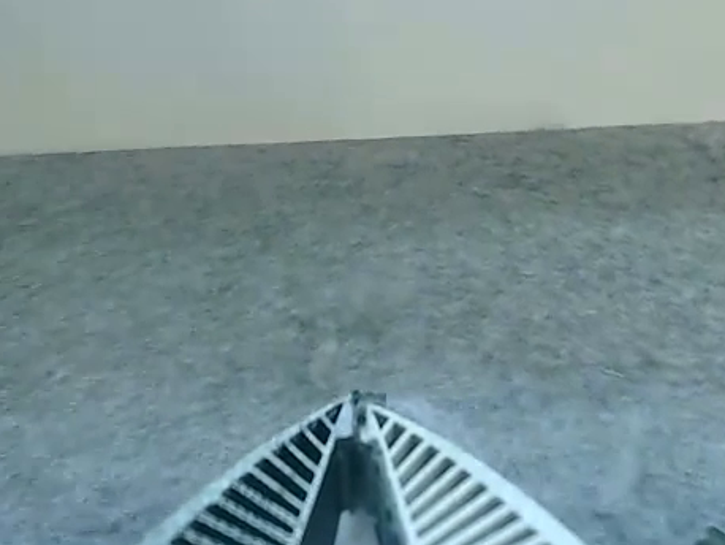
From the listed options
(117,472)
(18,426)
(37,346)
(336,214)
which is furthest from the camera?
(336,214)

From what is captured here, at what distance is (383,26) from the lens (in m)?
0.433

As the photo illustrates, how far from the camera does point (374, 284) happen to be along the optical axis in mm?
347

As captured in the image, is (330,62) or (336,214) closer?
(336,214)

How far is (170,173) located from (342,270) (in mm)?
167

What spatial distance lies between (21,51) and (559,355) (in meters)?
0.395

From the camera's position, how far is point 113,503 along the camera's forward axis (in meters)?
0.263

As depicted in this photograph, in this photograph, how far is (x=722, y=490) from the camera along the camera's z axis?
232 mm

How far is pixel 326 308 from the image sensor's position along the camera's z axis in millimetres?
336

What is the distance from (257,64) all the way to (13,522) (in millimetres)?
301

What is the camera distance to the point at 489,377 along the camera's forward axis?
287 mm

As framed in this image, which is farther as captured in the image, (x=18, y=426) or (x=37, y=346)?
(x=37, y=346)

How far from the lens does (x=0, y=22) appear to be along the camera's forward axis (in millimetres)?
468

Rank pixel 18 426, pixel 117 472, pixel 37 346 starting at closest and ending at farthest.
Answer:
1. pixel 117 472
2. pixel 18 426
3. pixel 37 346

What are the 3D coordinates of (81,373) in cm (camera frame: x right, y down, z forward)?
(-12.4, 4.5, 32.2)

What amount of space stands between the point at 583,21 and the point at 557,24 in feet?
0.047

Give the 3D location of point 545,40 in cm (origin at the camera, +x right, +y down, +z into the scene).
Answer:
(10.8, -13.7, 42.4)

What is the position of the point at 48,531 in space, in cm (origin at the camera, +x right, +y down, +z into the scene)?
(-11.1, 9.2, 25.7)

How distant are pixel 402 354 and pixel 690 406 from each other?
0.380 feet

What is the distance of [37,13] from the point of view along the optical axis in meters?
0.461

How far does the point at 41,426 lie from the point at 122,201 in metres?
0.180

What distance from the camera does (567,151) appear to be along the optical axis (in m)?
0.428

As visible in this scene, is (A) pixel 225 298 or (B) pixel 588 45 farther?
(B) pixel 588 45
